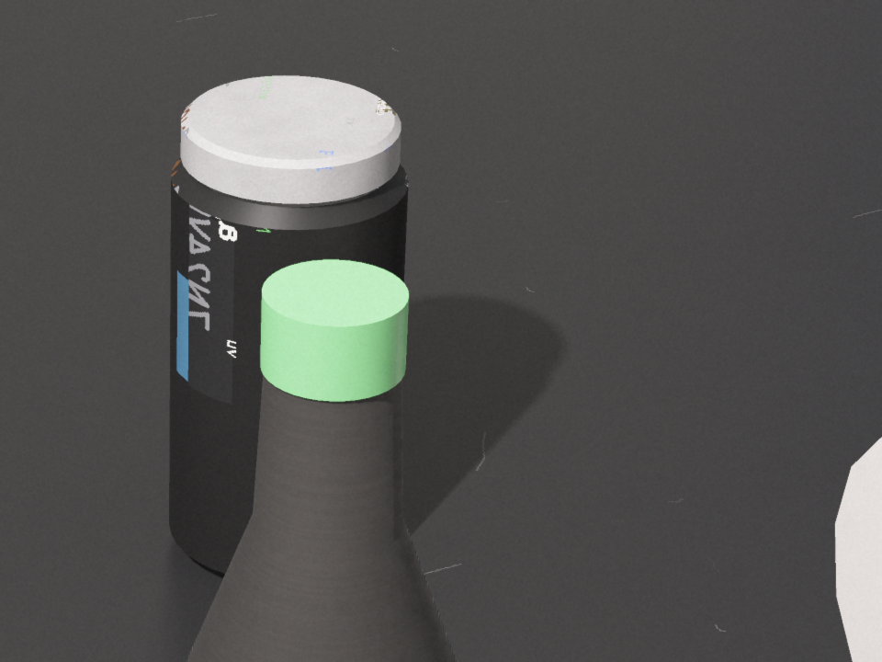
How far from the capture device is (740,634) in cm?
95.9

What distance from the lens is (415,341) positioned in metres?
1.118

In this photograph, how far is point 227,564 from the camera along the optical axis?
0.963 meters

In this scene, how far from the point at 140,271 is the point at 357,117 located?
0.246m

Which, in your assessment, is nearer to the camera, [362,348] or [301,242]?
[362,348]

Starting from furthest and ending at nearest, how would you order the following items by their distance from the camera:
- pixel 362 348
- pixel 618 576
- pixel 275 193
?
pixel 618 576 → pixel 275 193 → pixel 362 348

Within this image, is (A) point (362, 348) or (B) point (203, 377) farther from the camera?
(B) point (203, 377)

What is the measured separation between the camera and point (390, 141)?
91.9cm

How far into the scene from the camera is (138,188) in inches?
48.03

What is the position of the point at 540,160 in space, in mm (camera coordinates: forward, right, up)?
(1260, 40, 68)

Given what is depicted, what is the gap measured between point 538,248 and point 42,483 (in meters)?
0.250

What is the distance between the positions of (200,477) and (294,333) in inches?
13.01

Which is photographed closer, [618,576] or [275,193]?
[275,193]

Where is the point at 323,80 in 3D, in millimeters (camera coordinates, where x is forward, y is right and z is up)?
(954, -35, 76)

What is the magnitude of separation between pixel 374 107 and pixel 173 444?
123 millimetres

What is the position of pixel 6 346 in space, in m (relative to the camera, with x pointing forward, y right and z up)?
(1.102, -0.152, -0.005)

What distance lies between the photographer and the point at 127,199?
121.1cm

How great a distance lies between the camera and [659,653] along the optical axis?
3.110ft

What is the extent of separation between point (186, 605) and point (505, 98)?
41.1 cm

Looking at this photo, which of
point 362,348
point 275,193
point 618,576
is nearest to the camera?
point 362,348

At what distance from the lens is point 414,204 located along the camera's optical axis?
3.998 feet

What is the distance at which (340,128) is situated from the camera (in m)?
0.923

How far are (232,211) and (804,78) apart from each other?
0.492 m
